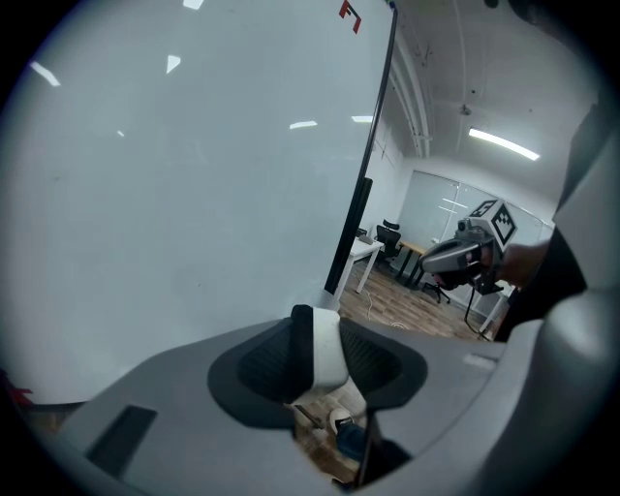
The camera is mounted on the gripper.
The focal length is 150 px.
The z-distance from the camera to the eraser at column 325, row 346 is 8.8 centimeters.
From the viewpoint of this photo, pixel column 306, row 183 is 16.6 centimeters away.
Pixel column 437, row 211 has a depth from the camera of 242.4 centimeters.
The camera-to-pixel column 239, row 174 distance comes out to 10.8 centimeters.
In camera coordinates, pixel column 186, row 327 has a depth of 11.6 centimeters.
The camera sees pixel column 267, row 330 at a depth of 7.9 centimeters.
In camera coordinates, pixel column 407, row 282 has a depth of 248.6 centimeters.
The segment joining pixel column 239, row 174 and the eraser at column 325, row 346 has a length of 14.7 centimeters.
